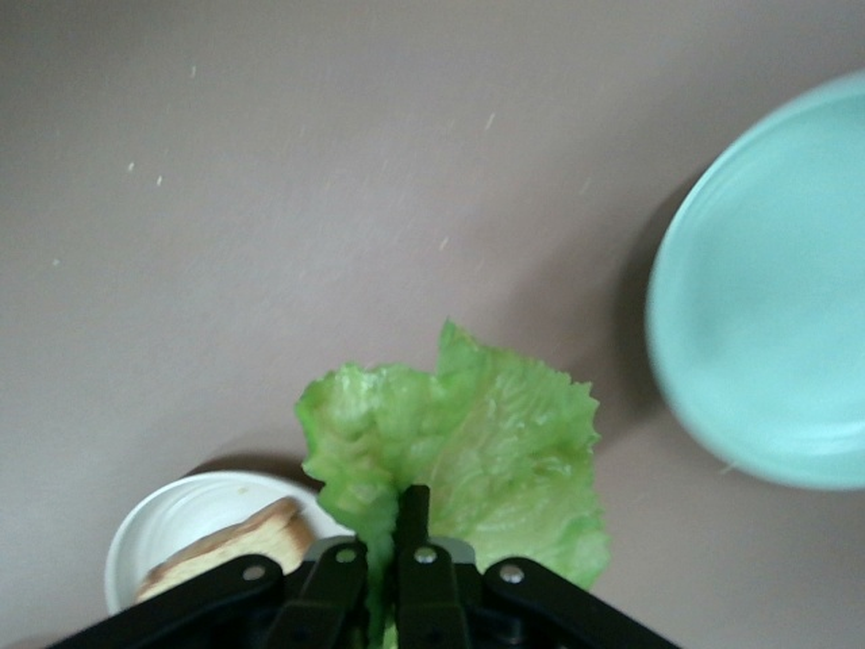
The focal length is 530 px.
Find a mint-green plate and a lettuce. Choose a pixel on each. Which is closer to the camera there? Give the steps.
Mint-green plate: pixel (754, 311), depth ≈ 27.4 cm
Lettuce: pixel (493, 429), depth ≈ 15.5 cm
Compare the depths: 15.5 < 27.4
Closer to the camera: lettuce
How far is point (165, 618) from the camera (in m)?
0.096
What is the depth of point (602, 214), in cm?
27.9
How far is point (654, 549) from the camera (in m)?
0.322
